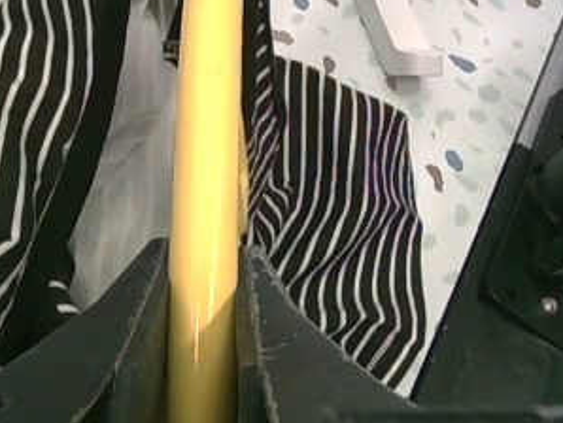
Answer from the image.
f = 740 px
lens-to-spot at (529, 184) distance - 18.4 in
estimated depth of the spot at (562, 78) - 21.6 in
distance between the spot at (72, 221) and the spot at (522, 146) - 13.5 in
the spot at (280, 4) depth from viewpoint - 18.8 in
the spot at (390, 85) depth (from camera) - 18.9 in
